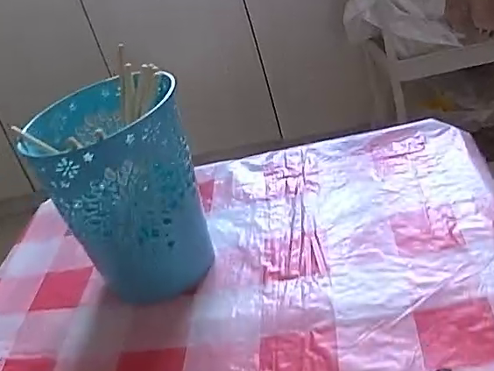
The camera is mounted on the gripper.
**Is the blue basket @ x=123, y=193 narrow enough for fingers limited to a 24 centimetres opening? Write 1 for yes and 0 for no.**
1

**Which way does the blue basket @ x=123, y=193 need to move, left or right, to be horizontally centred in the photo?**
Right.

